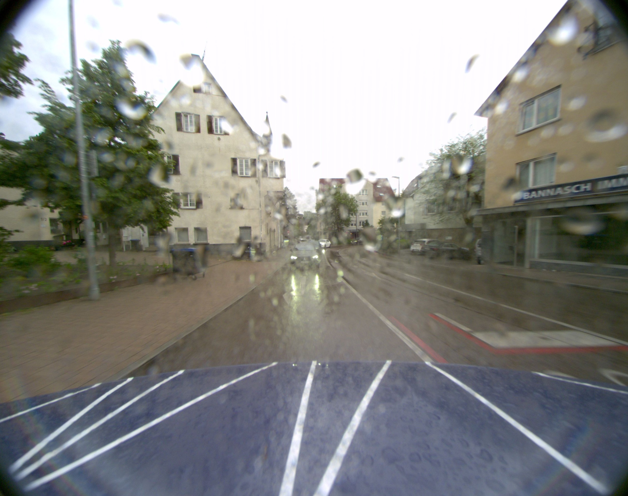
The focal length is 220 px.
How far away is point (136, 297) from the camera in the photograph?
6740mm

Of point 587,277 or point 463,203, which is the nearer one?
point 587,277

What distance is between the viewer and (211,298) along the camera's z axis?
692cm

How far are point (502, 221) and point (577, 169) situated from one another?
3.23 m

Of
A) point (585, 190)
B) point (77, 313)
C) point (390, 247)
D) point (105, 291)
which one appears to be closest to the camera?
point (77, 313)

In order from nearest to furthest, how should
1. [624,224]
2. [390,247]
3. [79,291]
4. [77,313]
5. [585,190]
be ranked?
[77,313] → [79,291] → [585,190] → [624,224] → [390,247]

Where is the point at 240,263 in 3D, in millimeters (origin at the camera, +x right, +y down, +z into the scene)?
(-5196, 931, 15383)

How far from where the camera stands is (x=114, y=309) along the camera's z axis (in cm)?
561

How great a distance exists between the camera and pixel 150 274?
9.04 metres

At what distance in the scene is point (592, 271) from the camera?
854cm

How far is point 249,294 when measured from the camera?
24.8ft

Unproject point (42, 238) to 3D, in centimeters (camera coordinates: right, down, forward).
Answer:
(-1910, -82, 1544)

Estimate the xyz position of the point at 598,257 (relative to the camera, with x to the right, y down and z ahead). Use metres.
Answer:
(17.80, 0.41, 13.86)

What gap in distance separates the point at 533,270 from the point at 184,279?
50.9 feet

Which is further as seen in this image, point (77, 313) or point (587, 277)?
point (587, 277)

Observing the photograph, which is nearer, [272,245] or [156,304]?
[156,304]

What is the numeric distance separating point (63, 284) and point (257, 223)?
13.0 metres

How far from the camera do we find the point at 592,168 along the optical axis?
8470 millimetres

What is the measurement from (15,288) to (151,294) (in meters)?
2.93

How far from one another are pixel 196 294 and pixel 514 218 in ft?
47.9

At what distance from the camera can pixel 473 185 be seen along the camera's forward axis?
1950 cm

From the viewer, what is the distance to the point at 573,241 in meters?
12.4

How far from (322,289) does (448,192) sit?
16.9 meters
